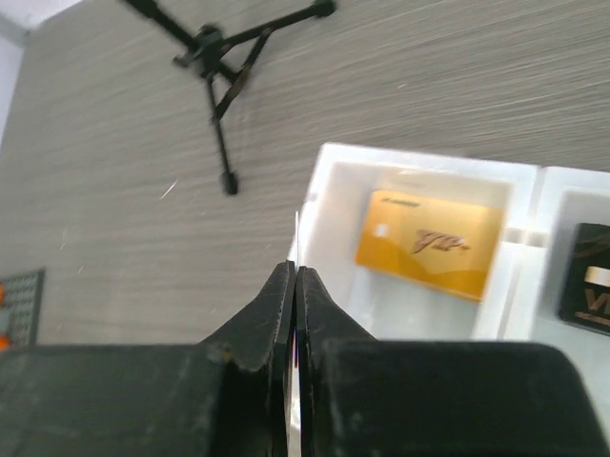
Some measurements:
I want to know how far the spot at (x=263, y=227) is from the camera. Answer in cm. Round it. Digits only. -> 36
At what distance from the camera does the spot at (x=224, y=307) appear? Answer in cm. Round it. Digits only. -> 36
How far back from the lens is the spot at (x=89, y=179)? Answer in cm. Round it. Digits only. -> 51
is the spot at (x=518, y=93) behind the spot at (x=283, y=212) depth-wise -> no
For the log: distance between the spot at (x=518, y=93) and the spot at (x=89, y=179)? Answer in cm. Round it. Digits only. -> 48
